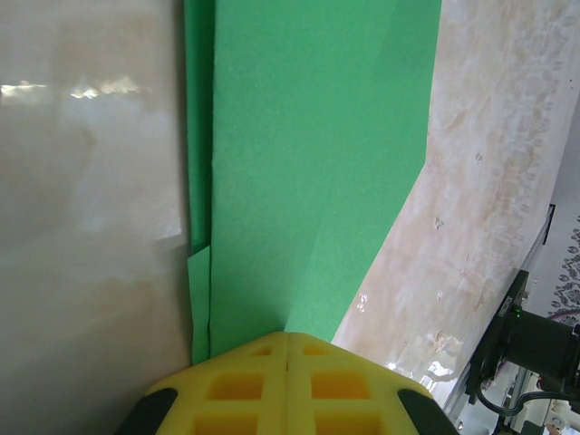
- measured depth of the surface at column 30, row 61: 0.039 metres
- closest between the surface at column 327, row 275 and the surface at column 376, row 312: the surface at column 327, row 275
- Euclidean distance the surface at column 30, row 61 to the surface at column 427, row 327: 0.204 metres
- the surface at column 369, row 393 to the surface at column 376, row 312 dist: 0.075 metres
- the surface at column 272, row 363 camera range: 0.073 metres
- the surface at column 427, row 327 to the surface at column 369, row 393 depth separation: 0.131 metres
